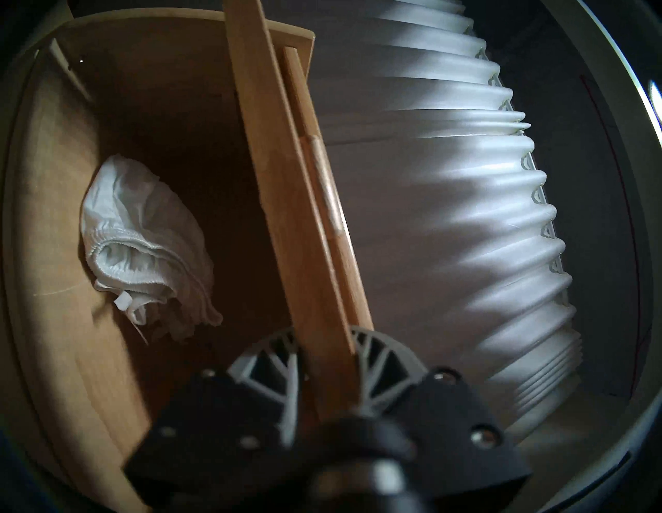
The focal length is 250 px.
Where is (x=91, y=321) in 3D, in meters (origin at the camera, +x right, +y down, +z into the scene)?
(-0.167, 0.048, 0.150)

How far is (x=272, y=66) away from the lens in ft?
0.349

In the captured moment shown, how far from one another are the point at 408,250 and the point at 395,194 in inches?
11.02

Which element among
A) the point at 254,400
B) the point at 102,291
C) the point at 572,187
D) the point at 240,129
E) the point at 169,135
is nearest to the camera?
the point at 254,400

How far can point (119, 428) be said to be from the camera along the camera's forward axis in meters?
0.139

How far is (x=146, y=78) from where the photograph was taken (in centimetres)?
19.9

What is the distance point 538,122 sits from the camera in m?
1.467

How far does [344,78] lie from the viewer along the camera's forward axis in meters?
1.151

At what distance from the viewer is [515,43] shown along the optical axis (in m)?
1.407

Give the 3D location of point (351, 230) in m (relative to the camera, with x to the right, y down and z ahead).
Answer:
(0.110, -0.105, 1.121)

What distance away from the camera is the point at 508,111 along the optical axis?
1506 millimetres

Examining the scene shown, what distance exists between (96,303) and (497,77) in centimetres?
234.2

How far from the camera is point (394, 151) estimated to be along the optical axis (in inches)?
47.55

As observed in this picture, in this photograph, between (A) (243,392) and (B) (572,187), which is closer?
(A) (243,392)

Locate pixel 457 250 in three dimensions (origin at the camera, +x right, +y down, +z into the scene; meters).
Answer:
(0.679, -0.022, 1.270)

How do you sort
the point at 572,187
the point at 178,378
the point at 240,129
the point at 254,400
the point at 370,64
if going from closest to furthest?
the point at 254,400 → the point at 178,378 → the point at 240,129 → the point at 370,64 → the point at 572,187

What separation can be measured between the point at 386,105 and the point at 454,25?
114.0 centimetres

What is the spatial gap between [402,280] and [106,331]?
3.719ft

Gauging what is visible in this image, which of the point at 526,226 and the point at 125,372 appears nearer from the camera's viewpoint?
the point at 125,372

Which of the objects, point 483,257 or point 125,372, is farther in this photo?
point 483,257

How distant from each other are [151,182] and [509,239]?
5.597 ft

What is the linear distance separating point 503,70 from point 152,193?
237.5 centimetres

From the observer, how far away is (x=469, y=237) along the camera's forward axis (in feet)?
4.239
